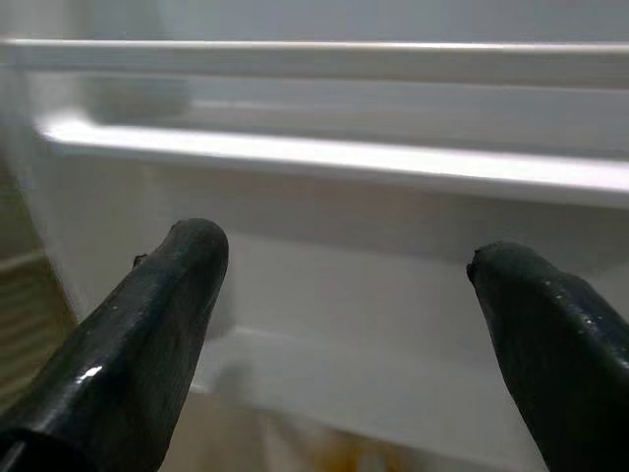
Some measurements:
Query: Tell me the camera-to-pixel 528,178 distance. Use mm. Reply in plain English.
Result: Seen from the camera, pixel 528,178 lies at a depth of 143 millimeters.
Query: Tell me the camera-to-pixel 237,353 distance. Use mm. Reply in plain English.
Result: Seen from the camera, pixel 237,353 lies at a depth of 329 millimeters.
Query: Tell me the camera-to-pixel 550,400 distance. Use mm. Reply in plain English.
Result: Seen from the camera, pixel 550,400 lies at a depth of 71 millimeters.
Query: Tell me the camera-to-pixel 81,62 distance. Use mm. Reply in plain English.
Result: Seen from the camera, pixel 81,62 lies at a depth of 185 millimeters.
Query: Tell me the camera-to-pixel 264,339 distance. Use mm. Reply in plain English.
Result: Seen from the camera, pixel 264,339 lies at a depth of 338 millimeters.
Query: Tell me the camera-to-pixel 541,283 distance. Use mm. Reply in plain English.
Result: Seen from the camera, pixel 541,283 lies at a depth of 74 millimeters.
